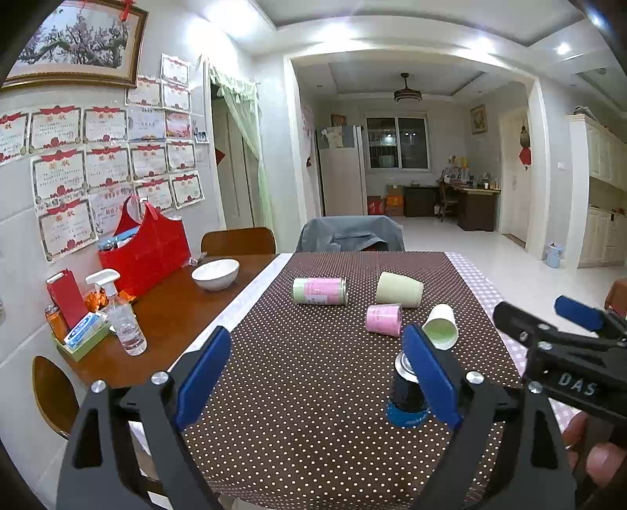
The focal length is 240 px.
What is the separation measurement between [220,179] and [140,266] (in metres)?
1.856

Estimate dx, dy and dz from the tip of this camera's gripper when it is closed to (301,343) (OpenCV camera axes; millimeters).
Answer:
(-29, 128, 342)

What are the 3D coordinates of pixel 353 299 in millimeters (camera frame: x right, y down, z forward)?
(97, 93, 615)

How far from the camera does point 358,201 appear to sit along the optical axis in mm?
3907

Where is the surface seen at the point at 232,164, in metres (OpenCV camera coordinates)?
(-0.883, -1.041, 2.299)

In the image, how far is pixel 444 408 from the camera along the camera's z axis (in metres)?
0.065

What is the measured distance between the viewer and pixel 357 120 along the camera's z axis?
4.317 meters

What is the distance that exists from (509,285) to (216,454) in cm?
254.3

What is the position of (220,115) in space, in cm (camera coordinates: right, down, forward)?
(-100.4, -155.8, 205.5)

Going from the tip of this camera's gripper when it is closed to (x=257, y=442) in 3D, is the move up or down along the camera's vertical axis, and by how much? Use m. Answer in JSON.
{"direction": "down", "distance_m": 0.217}

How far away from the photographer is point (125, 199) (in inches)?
32.54

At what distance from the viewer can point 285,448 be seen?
0.834ft

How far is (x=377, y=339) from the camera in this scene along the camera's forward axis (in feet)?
1.519

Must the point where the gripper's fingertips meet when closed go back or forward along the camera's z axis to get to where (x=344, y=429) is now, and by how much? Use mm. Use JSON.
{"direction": "forward", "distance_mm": 150}

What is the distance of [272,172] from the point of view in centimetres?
240.9

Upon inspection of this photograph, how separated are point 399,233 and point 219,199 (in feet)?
4.208

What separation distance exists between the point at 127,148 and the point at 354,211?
357.0 centimetres

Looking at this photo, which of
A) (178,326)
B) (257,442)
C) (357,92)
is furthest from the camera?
(357,92)

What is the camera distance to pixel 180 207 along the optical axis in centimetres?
123.0

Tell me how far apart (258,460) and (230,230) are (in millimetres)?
1114

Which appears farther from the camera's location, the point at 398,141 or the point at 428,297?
the point at 398,141

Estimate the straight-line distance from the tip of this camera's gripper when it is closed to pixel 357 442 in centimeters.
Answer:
25.0

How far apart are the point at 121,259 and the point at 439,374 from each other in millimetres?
945

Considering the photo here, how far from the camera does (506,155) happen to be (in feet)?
8.798

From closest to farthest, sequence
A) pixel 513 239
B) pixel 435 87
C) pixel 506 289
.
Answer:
pixel 506 289
pixel 513 239
pixel 435 87

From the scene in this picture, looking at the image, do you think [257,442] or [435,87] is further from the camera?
[435,87]

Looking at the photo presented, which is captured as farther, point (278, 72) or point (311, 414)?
point (278, 72)
